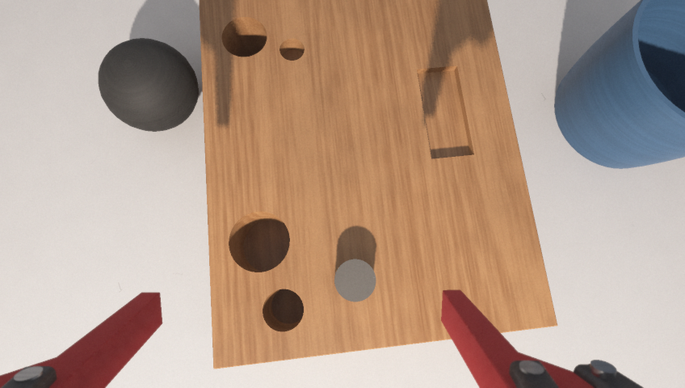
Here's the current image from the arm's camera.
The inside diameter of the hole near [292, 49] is 1.4 centimeters.
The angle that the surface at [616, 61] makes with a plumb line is 0 deg.
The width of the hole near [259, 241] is 3.1 centimeters.
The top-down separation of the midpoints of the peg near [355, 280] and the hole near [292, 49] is 13.4 centimeters.
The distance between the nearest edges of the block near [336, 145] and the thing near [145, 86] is 1.2 centimeters.
